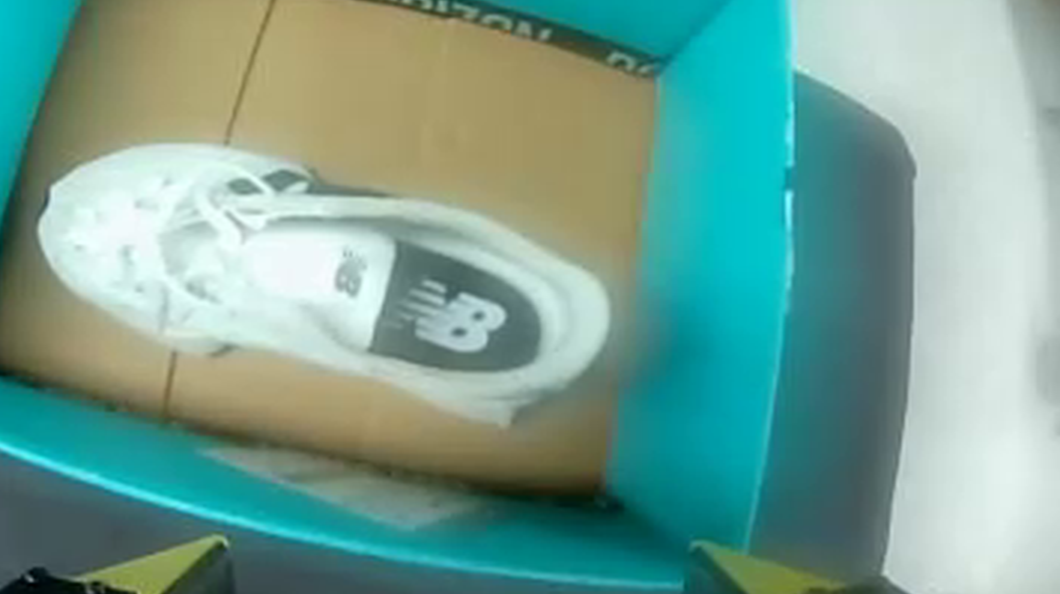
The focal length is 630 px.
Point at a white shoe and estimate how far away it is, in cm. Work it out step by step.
Pixel: (210, 249)
Opposite edges: (303, 359), (343, 191)
Size in pixels = √((343 − 303)² + (359 − 191)²) = 173 px
Actual size ≈ 7.3 cm
Depth = focal length × actual size / size in pixels = 630 × 7.3 / 173 = 26.6 cm
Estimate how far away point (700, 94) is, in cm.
31.4
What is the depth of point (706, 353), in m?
0.274
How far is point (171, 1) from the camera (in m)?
0.338
